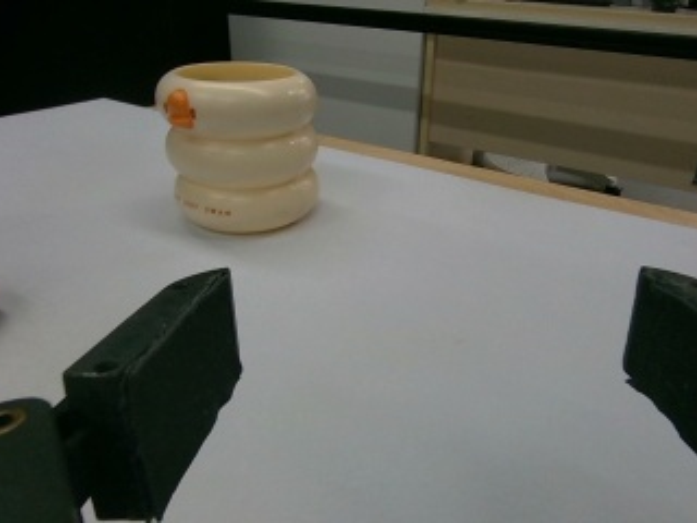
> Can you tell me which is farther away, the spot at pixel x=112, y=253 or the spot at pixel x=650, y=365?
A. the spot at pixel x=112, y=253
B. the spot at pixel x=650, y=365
A
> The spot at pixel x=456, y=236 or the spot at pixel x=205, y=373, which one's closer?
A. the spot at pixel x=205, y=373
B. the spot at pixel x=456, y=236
A
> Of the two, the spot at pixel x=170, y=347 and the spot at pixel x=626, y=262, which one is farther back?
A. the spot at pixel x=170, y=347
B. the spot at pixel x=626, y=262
B
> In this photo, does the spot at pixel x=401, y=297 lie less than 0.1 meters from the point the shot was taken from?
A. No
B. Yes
A
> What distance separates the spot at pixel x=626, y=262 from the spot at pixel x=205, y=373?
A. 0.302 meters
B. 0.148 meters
A
